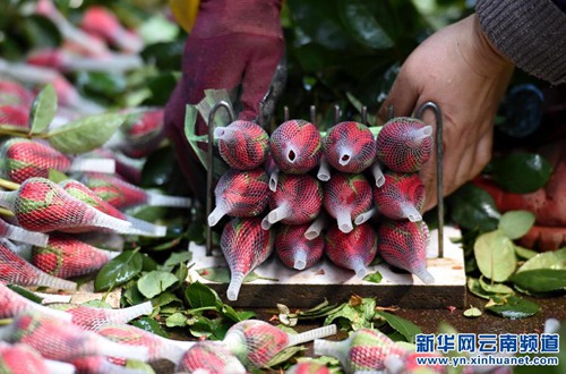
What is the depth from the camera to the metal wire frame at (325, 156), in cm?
104.5
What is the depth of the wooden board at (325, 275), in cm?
102.4
